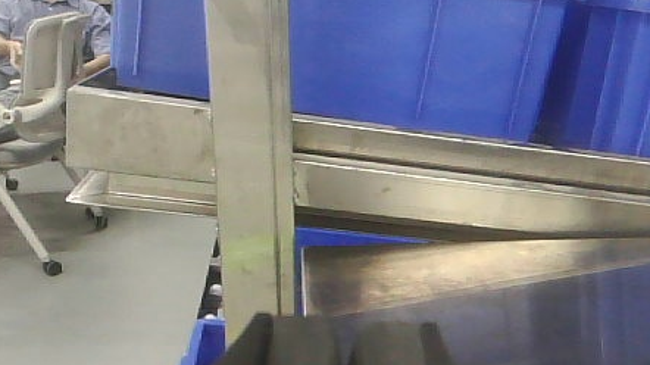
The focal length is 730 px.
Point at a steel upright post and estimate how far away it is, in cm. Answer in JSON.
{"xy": [243, 96], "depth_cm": 56.5}
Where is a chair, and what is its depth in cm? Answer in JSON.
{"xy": [52, 55], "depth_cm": 234.9}
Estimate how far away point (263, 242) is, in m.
0.600
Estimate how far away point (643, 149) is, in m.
0.693
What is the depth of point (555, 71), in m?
0.791
